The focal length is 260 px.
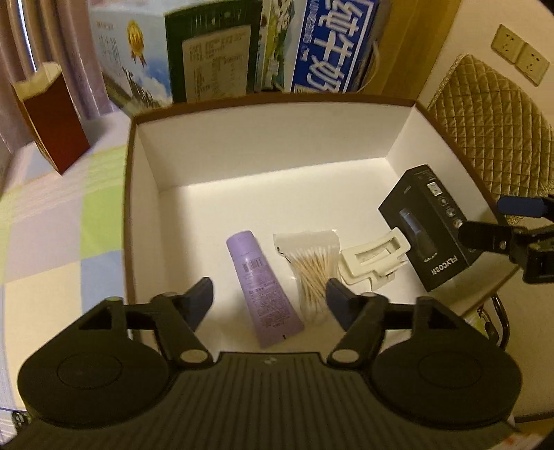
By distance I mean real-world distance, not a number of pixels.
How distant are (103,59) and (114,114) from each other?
109mm

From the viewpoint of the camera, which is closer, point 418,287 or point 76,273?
point 76,273

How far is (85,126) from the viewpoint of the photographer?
0.353 metres

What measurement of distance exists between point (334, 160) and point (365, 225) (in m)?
0.103

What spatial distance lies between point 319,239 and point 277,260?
51 mm

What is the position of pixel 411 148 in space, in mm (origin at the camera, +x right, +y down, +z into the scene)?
(200, -102, 317)

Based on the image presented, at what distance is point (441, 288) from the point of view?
0.255 meters

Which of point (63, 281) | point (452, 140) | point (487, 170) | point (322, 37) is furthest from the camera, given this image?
point (487, 170)

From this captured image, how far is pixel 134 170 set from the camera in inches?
7.26

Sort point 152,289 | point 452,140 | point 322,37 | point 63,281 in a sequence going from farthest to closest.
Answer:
1. point 322,37
2. point 452,140
3. point 63,281
4. point 152,289

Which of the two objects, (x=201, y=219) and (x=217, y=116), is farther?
(x=201, y=219)

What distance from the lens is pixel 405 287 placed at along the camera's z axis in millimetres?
270

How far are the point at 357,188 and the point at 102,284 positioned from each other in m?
0.339

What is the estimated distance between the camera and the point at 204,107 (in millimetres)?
221

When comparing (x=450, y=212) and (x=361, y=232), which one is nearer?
(x=450, y=212)

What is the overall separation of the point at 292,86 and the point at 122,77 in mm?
266

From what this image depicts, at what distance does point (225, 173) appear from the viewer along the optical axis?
30.9cm

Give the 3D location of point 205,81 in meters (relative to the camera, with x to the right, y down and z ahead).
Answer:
(-0.073, -0.155, 0.253)

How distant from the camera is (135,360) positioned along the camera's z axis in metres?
0.053

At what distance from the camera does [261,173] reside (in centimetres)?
32.7

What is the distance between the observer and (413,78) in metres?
0.604

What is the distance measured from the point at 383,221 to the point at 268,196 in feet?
0.503

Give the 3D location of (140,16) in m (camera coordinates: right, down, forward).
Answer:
(-0.131, -0.206, 0.174)
